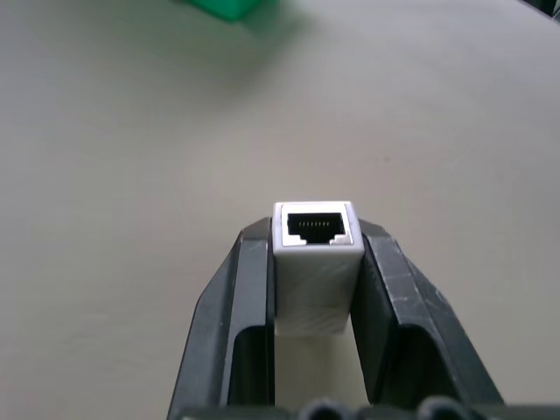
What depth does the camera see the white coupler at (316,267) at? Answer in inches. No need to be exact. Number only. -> 3
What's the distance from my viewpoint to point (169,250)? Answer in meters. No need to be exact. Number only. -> 0.11
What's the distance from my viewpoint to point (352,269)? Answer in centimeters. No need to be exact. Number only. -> 8
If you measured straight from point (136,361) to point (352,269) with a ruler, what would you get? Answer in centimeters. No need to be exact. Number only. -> 6
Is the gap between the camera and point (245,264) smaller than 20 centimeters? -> Yes
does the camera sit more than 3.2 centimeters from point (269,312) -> Yes
